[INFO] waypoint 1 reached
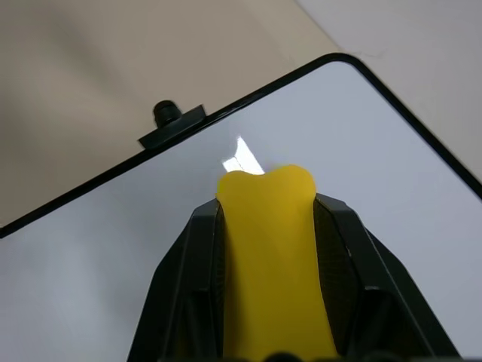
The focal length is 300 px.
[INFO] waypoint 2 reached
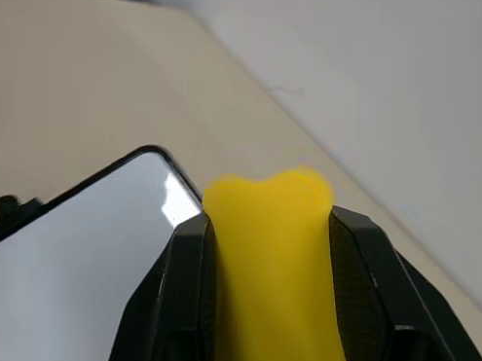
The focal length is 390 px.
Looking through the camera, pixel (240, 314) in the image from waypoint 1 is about 3 inches away.
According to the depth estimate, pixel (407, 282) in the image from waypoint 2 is 3 inches from the camera.
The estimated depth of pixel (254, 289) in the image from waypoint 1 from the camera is 3 inches.
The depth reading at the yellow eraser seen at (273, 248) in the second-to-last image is 3 inches.
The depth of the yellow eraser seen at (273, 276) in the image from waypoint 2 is 3 inches.
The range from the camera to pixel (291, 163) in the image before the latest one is 5 inches.
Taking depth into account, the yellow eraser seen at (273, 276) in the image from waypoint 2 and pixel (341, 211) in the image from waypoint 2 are 1 inch apart.
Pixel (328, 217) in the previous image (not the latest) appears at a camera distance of 3 inches.
